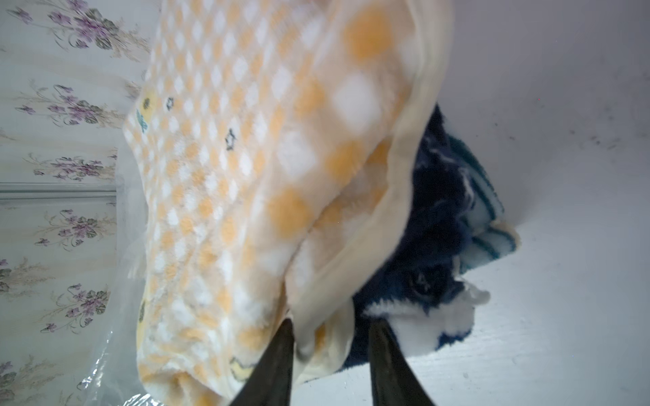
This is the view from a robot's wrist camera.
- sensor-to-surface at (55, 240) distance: 648 millimeters
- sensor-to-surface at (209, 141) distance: 171 millimeters
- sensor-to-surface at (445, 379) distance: 178 millimeters
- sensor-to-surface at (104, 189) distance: 763 millimeters
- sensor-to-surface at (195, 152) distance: 185 millimeters
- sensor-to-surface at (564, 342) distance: 137 millimeters
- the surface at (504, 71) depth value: 150 millimeters
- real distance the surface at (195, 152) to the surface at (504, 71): 230 millimeters
